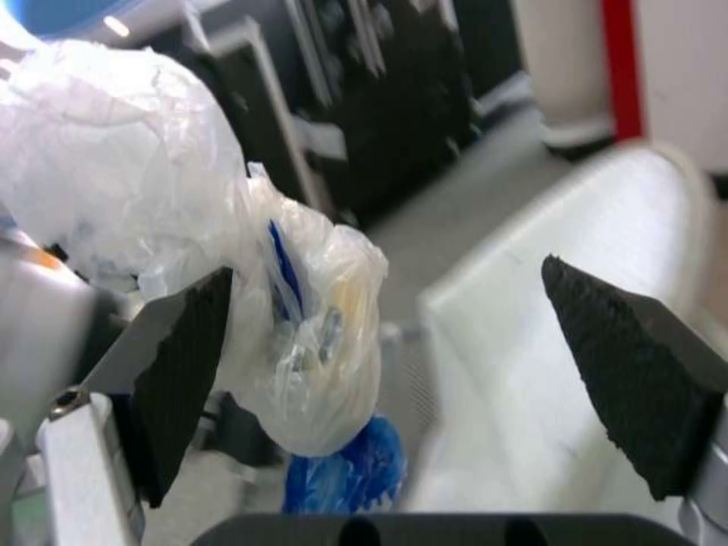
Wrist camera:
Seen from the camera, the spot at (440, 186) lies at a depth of 1.9 m.
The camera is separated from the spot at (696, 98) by 0.8 m.
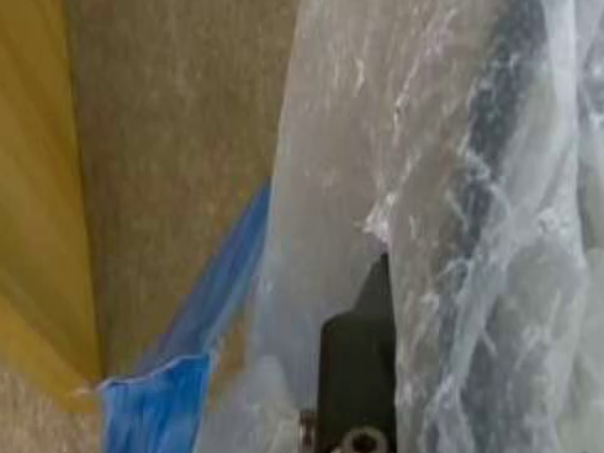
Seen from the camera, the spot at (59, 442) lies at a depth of 0.5 m.
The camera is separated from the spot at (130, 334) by 0.5 m.
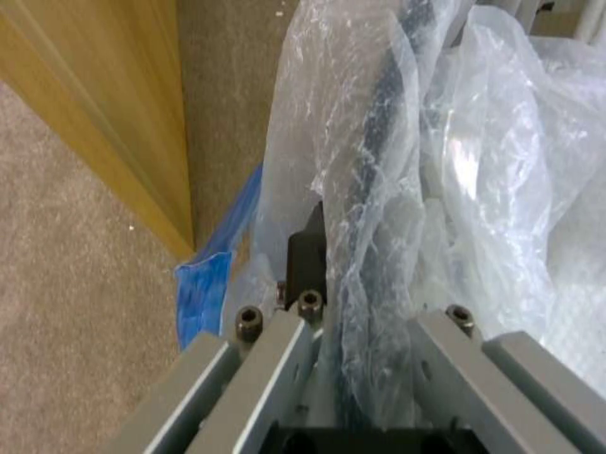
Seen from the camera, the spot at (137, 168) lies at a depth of 0.3 m.
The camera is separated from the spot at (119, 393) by 0.4 m.
